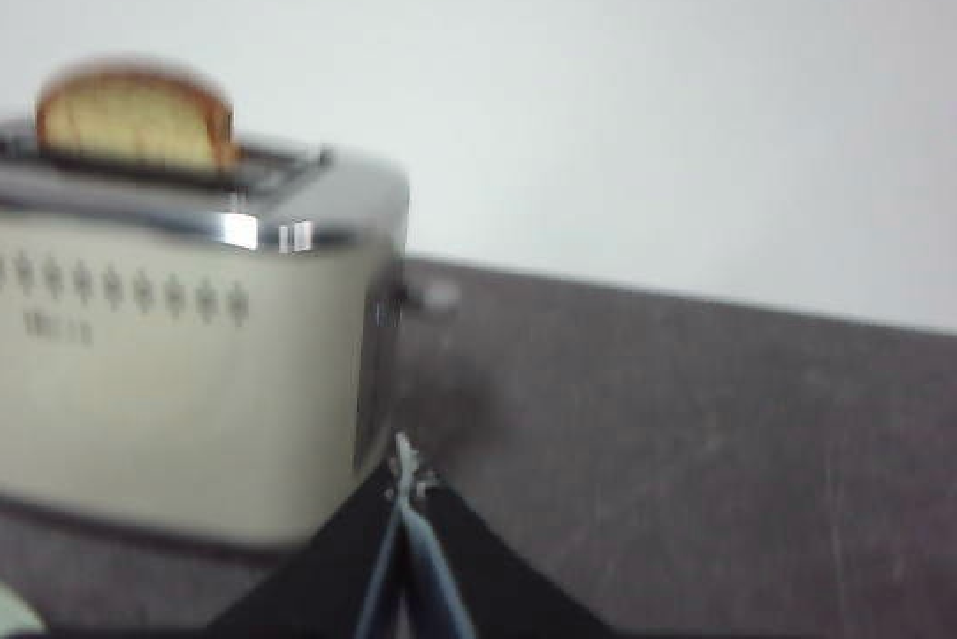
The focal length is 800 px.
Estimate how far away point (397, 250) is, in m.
0.386
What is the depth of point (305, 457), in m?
0.359
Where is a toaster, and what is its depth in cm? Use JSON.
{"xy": [153, 349], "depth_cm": 33.7}
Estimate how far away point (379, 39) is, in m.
0.733
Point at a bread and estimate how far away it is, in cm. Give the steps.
Position in the image: (114, 114)
Opposite edges: (38, 102), (231, 125)
Size in pixels = sqrt((231 - 38)^2 + (125 - 102)^2) = 194 px
Physical size: about 8.5 cm
Depth = focal length * physical size / size in pixels = 800 * 8.5 / 194 = 35.1 cm
